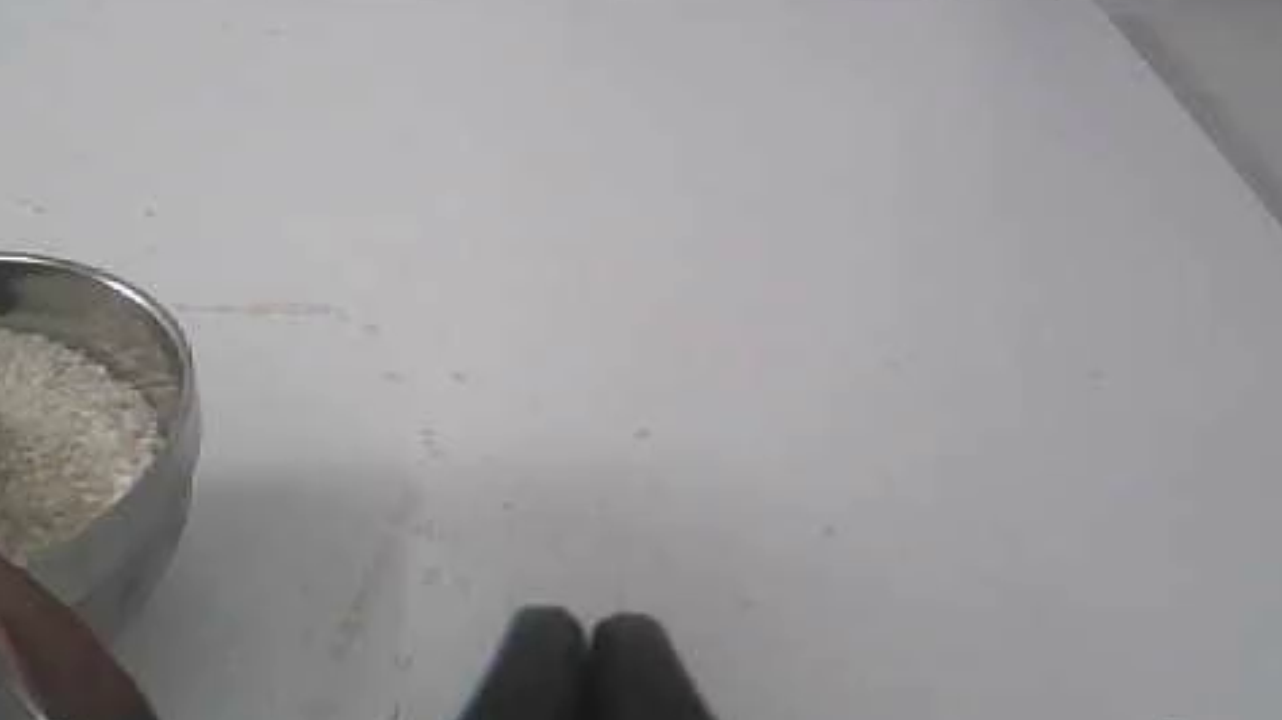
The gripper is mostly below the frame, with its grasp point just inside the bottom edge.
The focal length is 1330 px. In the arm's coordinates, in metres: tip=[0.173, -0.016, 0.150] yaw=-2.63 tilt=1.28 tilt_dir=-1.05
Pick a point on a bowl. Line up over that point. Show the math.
Bowl: at (147, 507)
Where the gripper would land: below the picture
Error right in the picture ≈ -0.093 m
Error up in the picture ≈ 0.129 m
Picture right, in the arm's axes = (cos(yaw), sin(yaw)) = (cos(-2.63), sin(-2.63)) = (-0.872, -0.490)
Picture up, in the arm's axes = (-sin(yaw), cos(yaw)) = (0.490, -0.872)
Move = error right × picture right + error up × picture up = -0.093 × (-0.872, -0.490) + 0.129 × (0.490, -0.872) = (0.144, -0.067) m
Goal = tip + move = (0.173, -0.016) + (0.144, -0.067) = (0.317, -0.083) m
Length of the move = √(0.144² + (-0.067)²) = 0.159 m
Lined up to begin with (within 0.02 m)? 0.159 ≥ 0.02, so no
